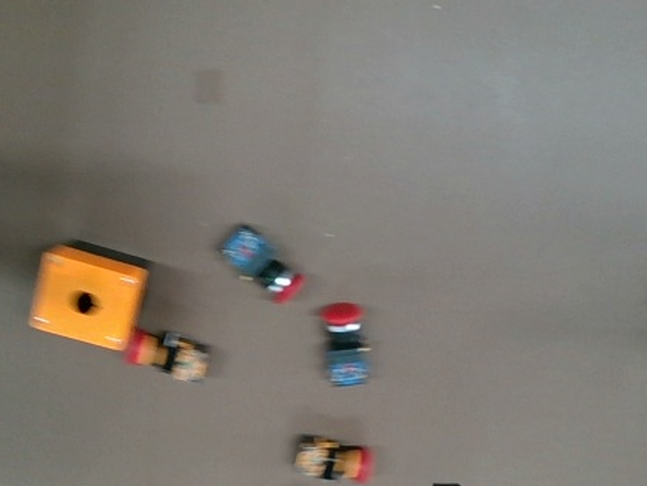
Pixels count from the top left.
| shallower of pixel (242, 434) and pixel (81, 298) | pixel (81, 298) |
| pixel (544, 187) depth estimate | 56.9cm |
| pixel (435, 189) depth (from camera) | 56.0cm |
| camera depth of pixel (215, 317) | 56.8cm |
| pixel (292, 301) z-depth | 57.1cm |
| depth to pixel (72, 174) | 52.7cm |
